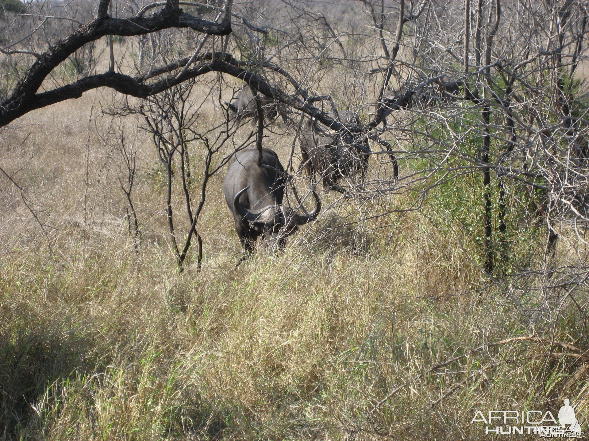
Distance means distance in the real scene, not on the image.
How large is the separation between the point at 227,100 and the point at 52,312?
893 inches

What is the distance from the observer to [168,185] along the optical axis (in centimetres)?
1260

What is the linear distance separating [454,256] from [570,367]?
379 centimetres

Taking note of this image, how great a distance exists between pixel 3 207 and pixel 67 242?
3659 millimetres

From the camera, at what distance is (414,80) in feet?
31.9

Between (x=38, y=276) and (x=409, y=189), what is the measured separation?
4.12 m

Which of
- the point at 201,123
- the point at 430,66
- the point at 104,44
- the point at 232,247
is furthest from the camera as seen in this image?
the point at 104,44

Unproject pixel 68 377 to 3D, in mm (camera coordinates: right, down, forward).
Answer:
(-1590, 1110, 7062)

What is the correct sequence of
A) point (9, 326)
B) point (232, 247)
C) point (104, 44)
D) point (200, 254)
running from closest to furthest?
point (9, 326)
point (200, 254)
point (232, 247)
point (104, 44)

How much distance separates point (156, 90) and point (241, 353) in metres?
2.46

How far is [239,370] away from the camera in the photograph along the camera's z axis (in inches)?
302

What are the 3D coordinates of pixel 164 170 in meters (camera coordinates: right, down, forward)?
(-2.46, -0.95, 18.95)

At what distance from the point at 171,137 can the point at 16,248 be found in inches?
160

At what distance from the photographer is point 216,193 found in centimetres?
1828

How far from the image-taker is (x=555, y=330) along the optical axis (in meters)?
7.21

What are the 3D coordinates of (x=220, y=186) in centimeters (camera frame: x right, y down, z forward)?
(-140, -65, 1894)

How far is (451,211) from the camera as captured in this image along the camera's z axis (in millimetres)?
10898

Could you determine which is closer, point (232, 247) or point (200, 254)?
point (200, 254)

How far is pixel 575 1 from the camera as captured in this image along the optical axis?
7742 millimetres

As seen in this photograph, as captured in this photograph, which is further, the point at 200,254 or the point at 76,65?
the point at 200,254

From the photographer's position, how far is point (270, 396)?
7.39m

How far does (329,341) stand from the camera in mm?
8375

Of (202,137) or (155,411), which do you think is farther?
(202,137)
